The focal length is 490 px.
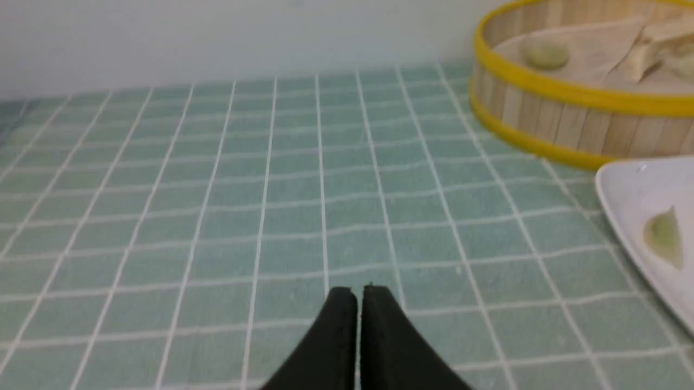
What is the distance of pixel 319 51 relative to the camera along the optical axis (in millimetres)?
560

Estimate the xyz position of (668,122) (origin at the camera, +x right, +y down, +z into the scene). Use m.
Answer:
(0.235, -0.058, 0.362)

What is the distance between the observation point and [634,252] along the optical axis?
30.3 centimetres

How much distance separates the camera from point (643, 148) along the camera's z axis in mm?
379

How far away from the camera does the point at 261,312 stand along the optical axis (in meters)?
0.305

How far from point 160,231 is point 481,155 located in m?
0.269

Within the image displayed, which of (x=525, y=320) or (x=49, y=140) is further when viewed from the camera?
(x=49, y=140)

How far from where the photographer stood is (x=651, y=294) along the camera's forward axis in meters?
0.299

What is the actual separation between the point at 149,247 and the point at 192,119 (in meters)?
0.189

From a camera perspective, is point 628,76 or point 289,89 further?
point 289,89

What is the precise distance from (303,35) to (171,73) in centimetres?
16.0

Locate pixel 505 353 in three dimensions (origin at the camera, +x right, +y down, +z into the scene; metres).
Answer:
(0.086, 0.085, 0.273)

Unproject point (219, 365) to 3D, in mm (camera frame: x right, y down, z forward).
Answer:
(-73, 93, 277)

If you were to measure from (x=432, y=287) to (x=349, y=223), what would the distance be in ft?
0.273

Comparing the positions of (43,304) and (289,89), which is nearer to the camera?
(43,304)

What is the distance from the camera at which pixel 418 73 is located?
55.4 centimetres

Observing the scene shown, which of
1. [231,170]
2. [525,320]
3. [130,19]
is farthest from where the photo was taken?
[130,19]

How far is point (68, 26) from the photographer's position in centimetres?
52.1

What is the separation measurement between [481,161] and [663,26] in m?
0.238

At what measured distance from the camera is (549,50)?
1.536 feet

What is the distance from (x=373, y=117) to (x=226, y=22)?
0.641ft

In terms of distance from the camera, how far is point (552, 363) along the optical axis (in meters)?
0.268

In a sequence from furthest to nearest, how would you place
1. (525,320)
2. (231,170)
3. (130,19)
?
(130,19), (231,170), (525,320)
